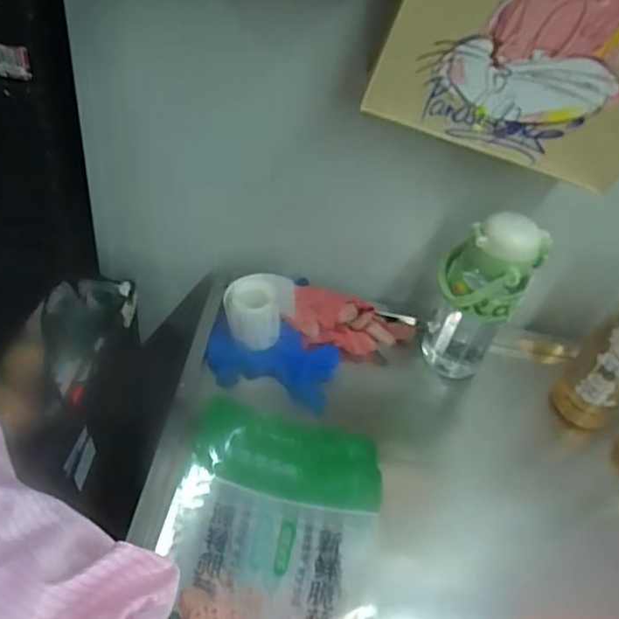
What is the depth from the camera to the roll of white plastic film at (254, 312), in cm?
75.8
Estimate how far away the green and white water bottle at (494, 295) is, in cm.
71.7
